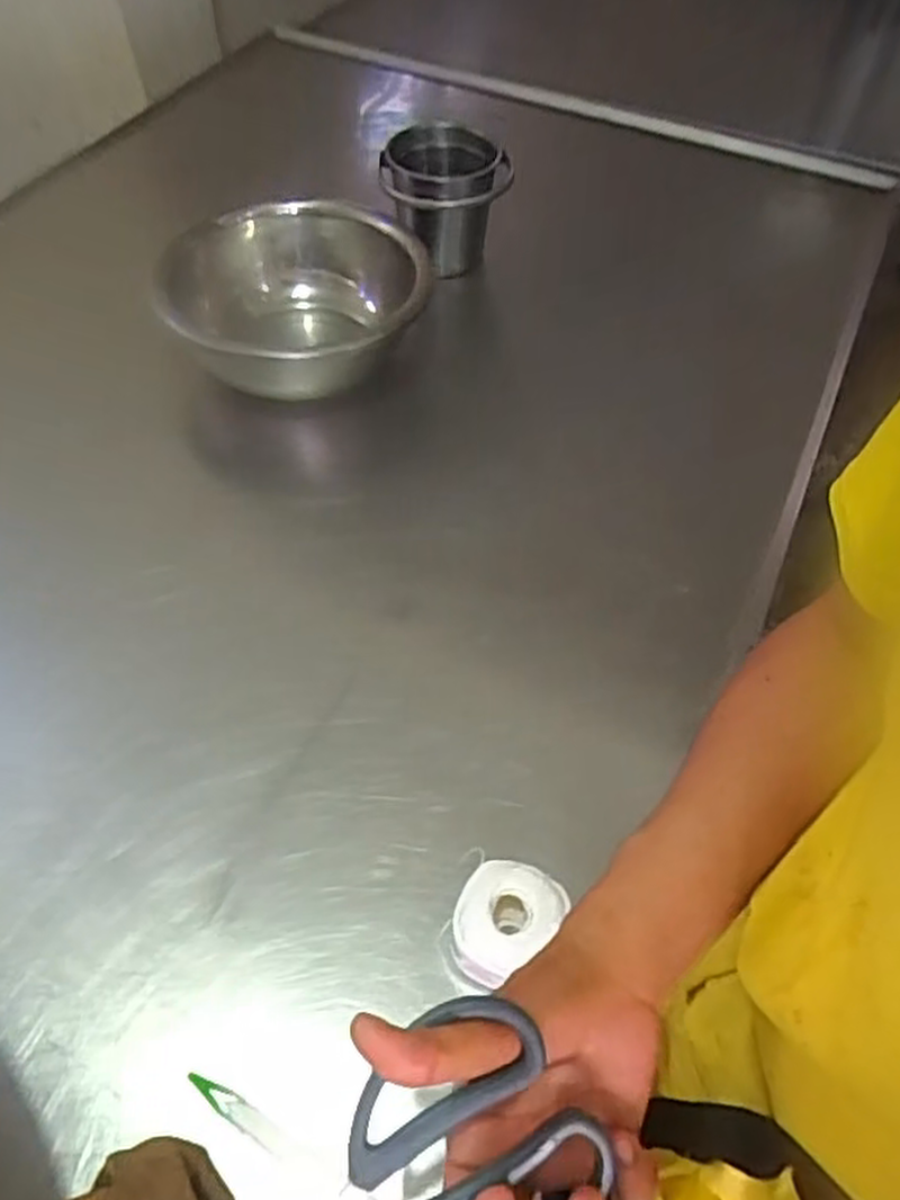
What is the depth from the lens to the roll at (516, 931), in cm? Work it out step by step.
Edges: (535, 867), (468, 980)
Actual size across the line of sight ≈ 9.0 cm
Apparent size = √((535 - 468)² + (980 - 867)²) = 131 px
Focal length ≈ 850 px
Depth = focal length · actual size / apparent size = 850 · 9.0 / 131 = 58.4 cm
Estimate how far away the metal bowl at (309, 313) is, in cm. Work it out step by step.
Edges: (152, 293), (431, 293)
Actual size across the line of sight ≈ 31.2 cm
Apparent size = 431 - 152 = 279 px
Depth = focal length · actual size / apparent size = 850 · 31.2 / 279 = 95.1 cm
